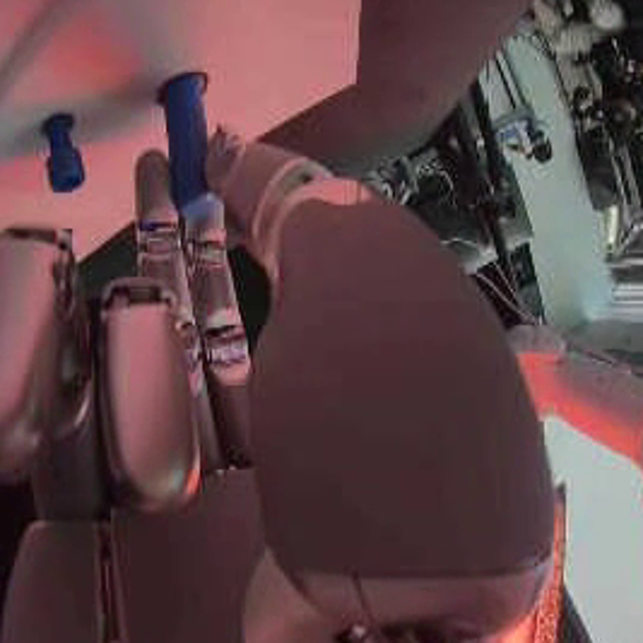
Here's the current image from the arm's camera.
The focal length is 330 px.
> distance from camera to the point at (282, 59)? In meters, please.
Roughly 0.135 meters from the viewpoint.
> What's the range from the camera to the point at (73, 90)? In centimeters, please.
7.3 centimeters.
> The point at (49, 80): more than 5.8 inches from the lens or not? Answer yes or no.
No
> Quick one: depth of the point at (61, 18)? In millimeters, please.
50 millimeters.
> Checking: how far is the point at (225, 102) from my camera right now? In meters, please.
I'd estimate 0.140 meters.
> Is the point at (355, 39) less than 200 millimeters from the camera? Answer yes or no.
Yes
